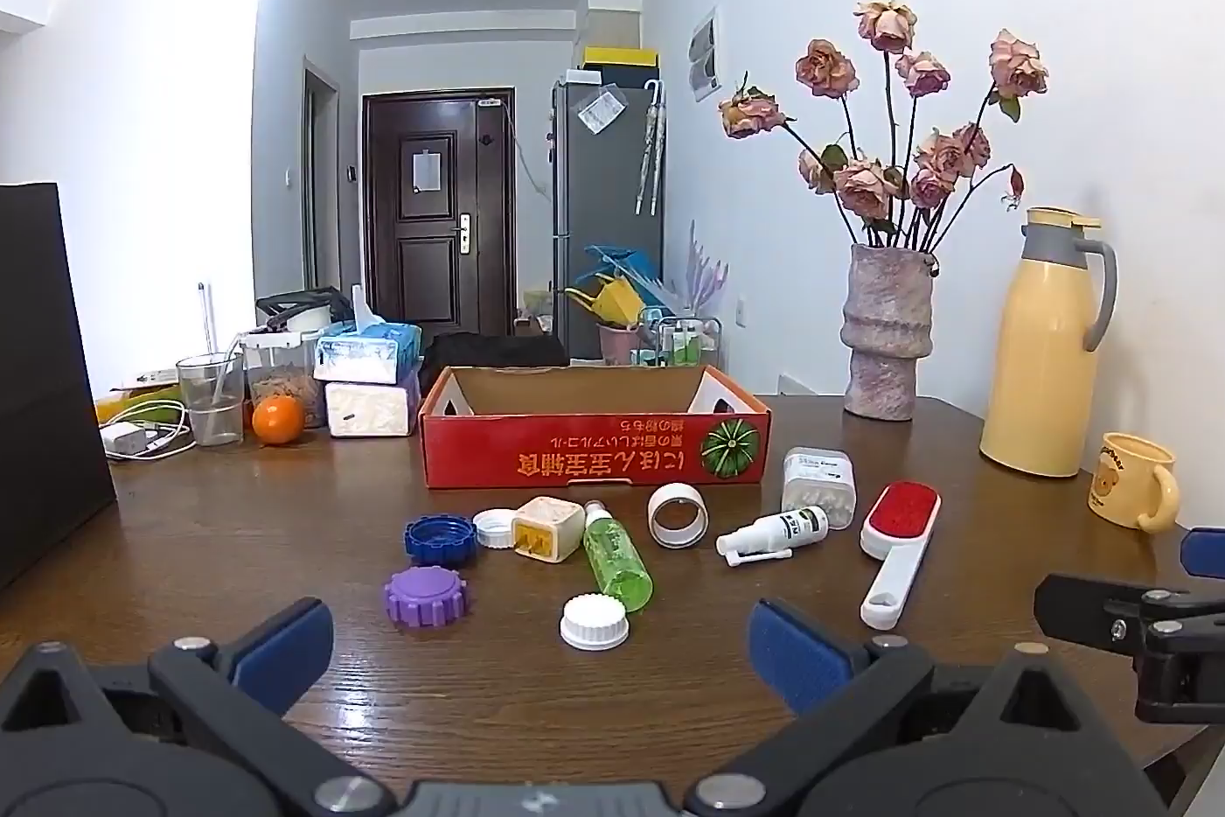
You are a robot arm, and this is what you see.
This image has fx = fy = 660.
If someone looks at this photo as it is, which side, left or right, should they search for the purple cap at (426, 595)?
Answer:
left
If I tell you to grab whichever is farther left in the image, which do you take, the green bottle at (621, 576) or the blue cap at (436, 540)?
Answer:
the blue cap
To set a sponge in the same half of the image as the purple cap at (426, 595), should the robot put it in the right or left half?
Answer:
left
